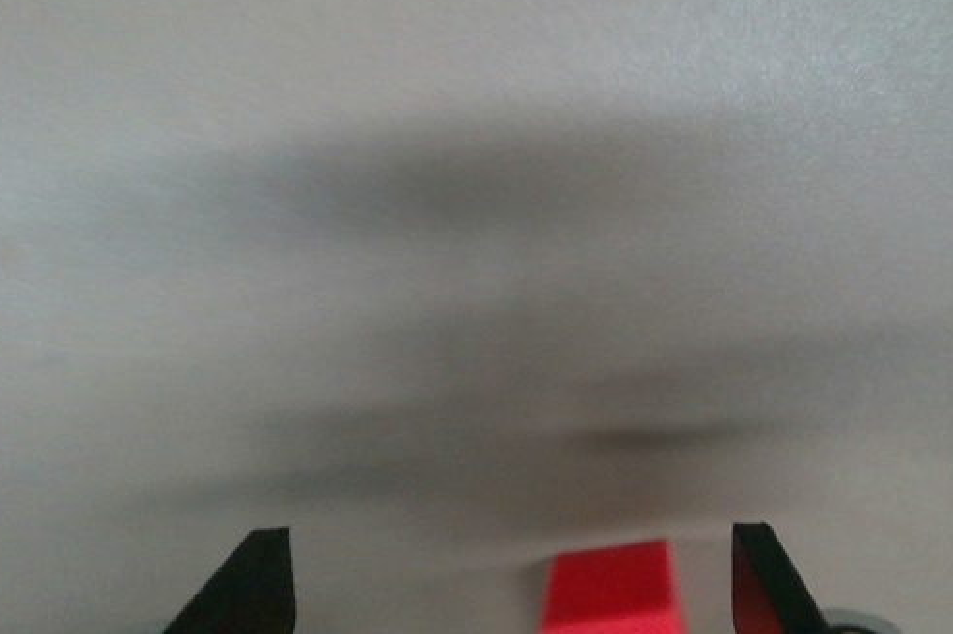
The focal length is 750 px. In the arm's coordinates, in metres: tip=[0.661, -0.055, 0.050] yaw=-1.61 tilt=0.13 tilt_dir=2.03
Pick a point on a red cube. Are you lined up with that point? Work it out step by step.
Red cube: pixel (610, 631)
Going straight down, the gripper lands at: (542, 443)
Gap right in the picture ≈ 0.021 m
Gap up in the picture ≈ -0.039 m
Picture right, in the arm's axes = (cos(yaw), sin(yaw)) = (cos(-1.61), sin(-1.61)) = (-0.039, -0.999)
Picture up, in the arm's axes = (-sin(yaw), cos(yaw)) = (0.999, -0.039)
Move = gap right × picture right + gap up × picture up = 0.021 × (-0.039, -0.999) + (-0.039) × (0.999, -0.039) = (-0.040, -0.019) m
Goal = tip + move = (0.661, -0.055) + (-0.040, -0.019) = (0.621, -0.074) m
Length of the move = √((-0.040)² + (-0.019)²) = 0.044 m
Lined up (within 0.02 m)? 0.044 ≥ 0.02, so no
